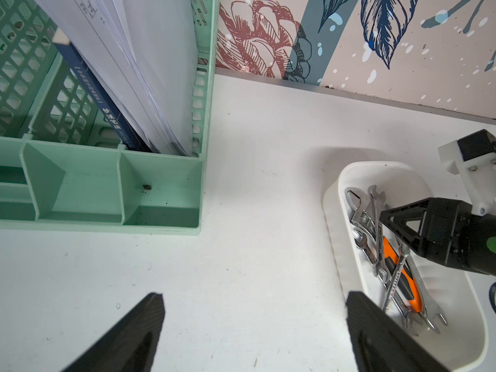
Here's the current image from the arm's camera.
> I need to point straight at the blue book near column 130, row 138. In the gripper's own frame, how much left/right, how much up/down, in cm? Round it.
13 cm left, 3 cm up
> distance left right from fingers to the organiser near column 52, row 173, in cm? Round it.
22 cm left
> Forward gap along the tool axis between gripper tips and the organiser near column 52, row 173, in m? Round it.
0.15 m
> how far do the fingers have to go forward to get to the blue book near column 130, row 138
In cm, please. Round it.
15 cm
